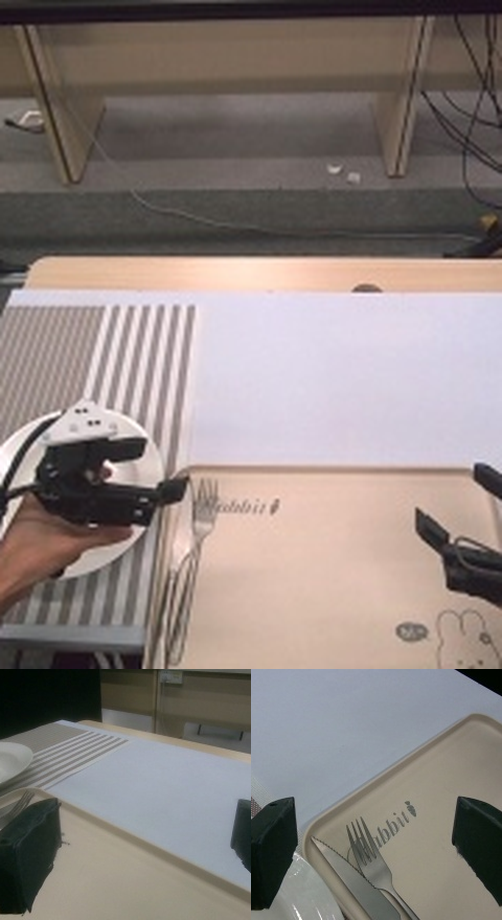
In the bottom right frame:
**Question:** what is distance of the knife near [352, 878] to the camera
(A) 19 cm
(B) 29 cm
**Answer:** (A) 19 cm

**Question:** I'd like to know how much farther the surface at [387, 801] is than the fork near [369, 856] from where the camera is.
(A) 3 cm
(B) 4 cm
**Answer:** (B) 4 cm

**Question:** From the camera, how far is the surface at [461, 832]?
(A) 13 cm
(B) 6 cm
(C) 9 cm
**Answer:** (C) 9 cm

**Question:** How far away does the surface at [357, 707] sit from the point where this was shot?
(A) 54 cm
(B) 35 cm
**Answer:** (B) 35 cm

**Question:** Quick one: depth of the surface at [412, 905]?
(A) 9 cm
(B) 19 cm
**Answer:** (B) 19 cm

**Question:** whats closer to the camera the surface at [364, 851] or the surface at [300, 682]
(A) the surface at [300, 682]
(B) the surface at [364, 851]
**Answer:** (B) the surface at [364, 851]

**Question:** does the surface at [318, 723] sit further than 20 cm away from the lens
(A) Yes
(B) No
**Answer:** (A) Yes

